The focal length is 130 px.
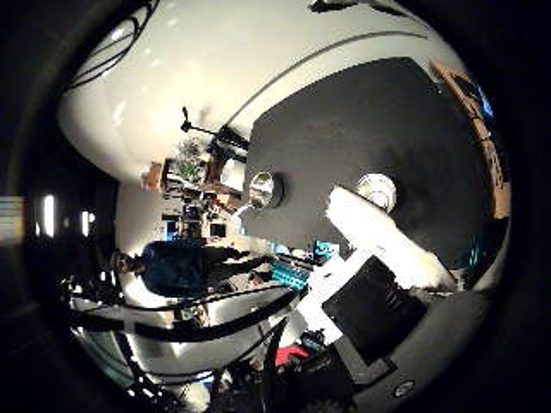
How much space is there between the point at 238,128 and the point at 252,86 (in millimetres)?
538

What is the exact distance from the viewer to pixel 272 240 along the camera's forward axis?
0.618 m

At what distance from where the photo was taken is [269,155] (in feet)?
2.433

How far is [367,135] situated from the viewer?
0.355 meters

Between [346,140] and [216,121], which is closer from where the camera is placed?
[346,140]

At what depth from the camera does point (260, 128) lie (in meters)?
0.876

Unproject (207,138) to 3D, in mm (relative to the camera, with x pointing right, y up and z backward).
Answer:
(-785, 775, -1344)

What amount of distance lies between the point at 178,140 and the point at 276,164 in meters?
1.495

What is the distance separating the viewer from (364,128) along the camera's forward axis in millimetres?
365

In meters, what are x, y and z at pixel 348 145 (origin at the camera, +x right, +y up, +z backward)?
(0.276, 0.212, -0.408)

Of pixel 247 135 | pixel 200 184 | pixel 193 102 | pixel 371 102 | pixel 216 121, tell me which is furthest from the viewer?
pixel 200 184

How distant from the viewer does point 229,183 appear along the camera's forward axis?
1311 mm

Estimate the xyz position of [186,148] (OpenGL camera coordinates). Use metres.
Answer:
(-0.990, 0.625, -1.243)

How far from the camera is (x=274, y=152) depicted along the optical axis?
2.332 feet

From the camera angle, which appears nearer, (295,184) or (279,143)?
(295,184)

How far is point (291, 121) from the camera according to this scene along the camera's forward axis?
2.127 ft

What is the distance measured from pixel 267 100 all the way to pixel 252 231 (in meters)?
0.935

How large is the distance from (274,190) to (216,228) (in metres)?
3.112

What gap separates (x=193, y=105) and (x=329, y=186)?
3.927 ft

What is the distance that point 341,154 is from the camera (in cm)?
42.5

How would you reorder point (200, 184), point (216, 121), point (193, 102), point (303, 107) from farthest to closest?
point (200, 184) > point (216, 121) > point (193, 102) > point (303, 107)

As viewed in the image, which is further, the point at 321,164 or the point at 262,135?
the point at 262,135

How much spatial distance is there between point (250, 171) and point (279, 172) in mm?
296
